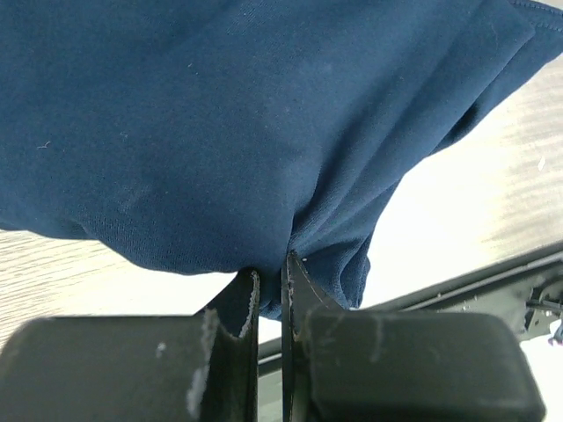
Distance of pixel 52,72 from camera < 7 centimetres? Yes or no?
No.
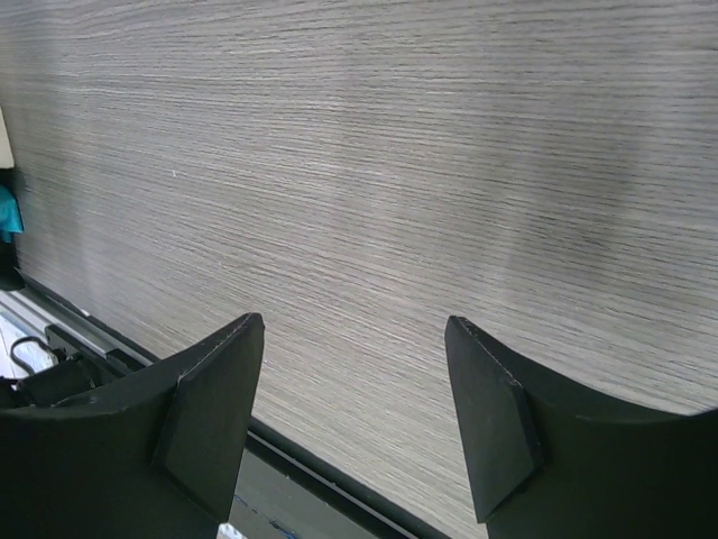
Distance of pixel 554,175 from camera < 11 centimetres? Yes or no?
No.
